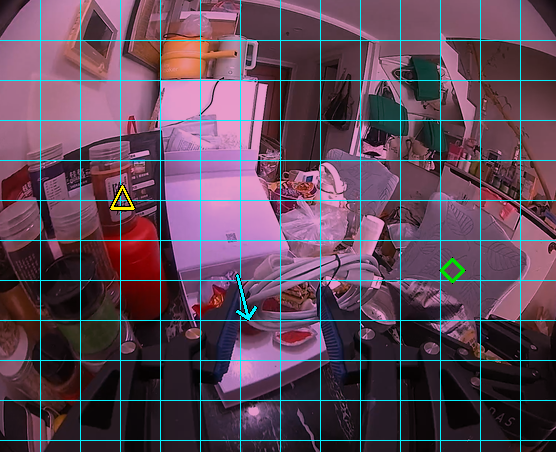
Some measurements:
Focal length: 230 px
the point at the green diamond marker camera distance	548 mm
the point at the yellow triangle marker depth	239 mm
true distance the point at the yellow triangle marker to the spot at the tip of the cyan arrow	240 mm
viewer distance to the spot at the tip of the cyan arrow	108 mm
